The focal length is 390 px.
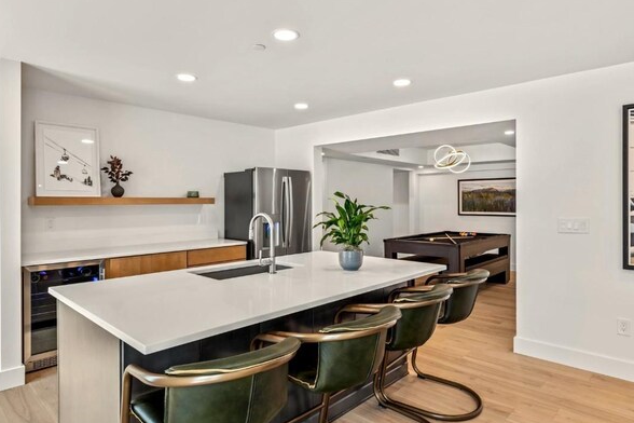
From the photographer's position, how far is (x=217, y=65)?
120 inches

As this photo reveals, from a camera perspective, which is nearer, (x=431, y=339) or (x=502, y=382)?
(x=502, y=382)

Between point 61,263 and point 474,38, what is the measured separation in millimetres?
3592

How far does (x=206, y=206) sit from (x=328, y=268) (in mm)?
2695

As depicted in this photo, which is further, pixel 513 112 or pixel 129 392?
pixel 513 112

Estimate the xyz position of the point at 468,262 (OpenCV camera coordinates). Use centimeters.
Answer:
(229, 77, 597)

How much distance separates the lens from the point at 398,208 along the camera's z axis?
31.2ft

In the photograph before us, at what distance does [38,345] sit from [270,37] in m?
3.05

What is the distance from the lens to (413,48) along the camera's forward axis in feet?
8.92

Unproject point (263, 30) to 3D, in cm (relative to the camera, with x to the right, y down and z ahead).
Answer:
(-33, -112, 242)

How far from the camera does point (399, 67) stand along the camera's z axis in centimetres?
311

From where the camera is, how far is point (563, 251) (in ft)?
11.0

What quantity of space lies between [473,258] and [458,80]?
3.64 m

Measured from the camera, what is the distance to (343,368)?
1.75 m

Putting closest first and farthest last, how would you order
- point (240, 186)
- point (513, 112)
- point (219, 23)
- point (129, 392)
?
point (129, 392), point (219, 23), point (513, 112), point (240, 186)

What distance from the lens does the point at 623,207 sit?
3.06m

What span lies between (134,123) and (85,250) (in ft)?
4.82

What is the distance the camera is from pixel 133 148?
4386 mm

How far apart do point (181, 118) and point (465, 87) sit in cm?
326

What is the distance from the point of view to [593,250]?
3216 mm

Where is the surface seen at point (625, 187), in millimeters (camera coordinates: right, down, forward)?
(2372, -188, 3038)

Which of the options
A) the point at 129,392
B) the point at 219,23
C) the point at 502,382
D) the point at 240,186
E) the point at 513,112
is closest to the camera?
the point at 129,392

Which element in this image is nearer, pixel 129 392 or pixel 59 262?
pixel 129 392
